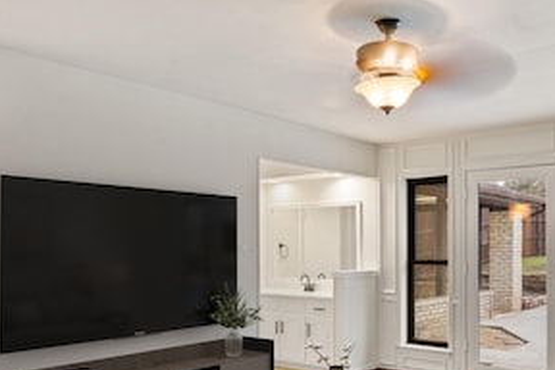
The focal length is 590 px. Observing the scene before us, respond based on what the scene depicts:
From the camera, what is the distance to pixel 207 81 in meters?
4.36

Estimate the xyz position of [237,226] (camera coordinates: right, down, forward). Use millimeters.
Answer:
(-297, 346, 4931)

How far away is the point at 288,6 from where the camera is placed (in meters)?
2.94

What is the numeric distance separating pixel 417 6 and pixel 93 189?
7.75ft

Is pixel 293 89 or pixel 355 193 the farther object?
pixel 355 193

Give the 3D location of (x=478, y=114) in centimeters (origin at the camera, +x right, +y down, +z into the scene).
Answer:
(171, -60, 491)

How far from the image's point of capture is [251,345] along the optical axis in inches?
186

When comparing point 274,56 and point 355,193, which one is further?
point 355,193

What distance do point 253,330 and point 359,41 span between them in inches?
107

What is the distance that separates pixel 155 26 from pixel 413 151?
358 cm

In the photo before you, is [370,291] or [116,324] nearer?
[116,324]

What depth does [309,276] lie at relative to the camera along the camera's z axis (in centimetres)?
704

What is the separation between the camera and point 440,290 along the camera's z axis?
6058 mm

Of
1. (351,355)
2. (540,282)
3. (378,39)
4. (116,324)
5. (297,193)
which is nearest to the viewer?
(378,39)

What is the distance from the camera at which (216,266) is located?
4.72 meters

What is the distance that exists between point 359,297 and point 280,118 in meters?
2.13

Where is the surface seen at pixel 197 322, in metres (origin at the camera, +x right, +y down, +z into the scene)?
(-0.58, 1.04, 4.55)

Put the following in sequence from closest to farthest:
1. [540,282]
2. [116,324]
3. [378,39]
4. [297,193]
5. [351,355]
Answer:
1. [378,39]
2. [116,324]
3. [540,282]
4. [351,355]
5. [297,193]

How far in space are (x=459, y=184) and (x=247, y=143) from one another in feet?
7.18

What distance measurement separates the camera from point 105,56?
3.91 meters

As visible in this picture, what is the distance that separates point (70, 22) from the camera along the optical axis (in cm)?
335

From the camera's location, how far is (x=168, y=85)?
4.51m

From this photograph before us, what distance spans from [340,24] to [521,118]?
264 centimetres
